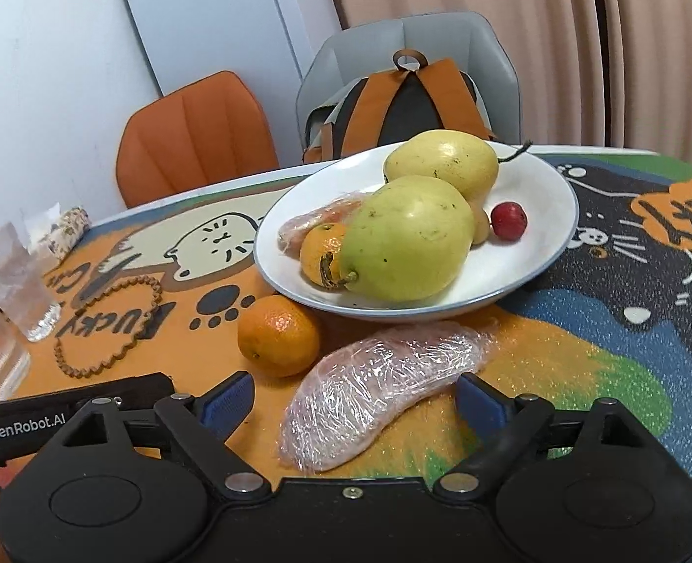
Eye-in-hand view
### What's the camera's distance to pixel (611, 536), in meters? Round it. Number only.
0.03

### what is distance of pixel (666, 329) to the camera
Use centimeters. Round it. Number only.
14

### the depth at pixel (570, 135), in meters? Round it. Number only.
1.17

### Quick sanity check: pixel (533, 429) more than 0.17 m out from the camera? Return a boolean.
false

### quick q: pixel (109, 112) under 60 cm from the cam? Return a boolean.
false

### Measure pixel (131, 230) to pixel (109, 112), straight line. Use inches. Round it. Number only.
27

